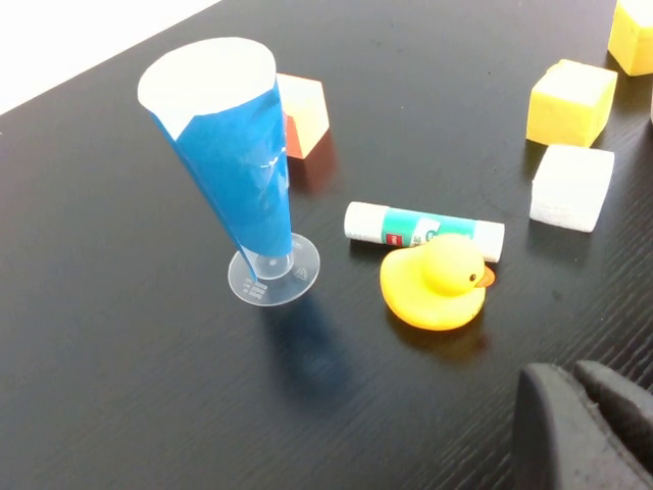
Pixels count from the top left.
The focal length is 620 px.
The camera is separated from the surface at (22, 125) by 0.50 m.
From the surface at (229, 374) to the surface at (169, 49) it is 0.35 m.
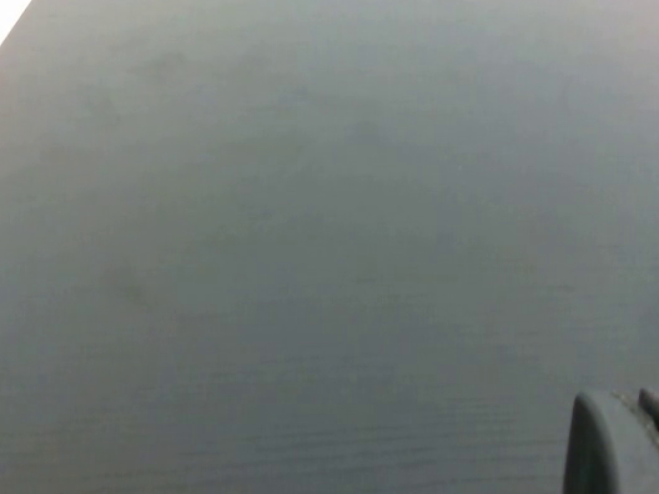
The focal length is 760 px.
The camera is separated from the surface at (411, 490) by 0.17 m.
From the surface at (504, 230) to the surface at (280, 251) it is 0.07 m.
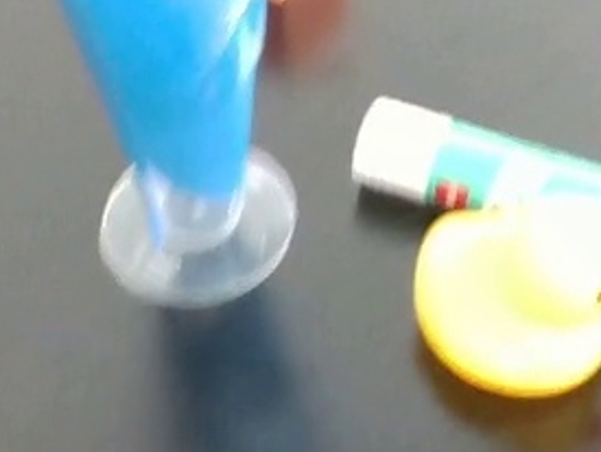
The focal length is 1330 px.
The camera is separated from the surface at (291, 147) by 0.38 m.
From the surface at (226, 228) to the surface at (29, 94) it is 0.09 m.
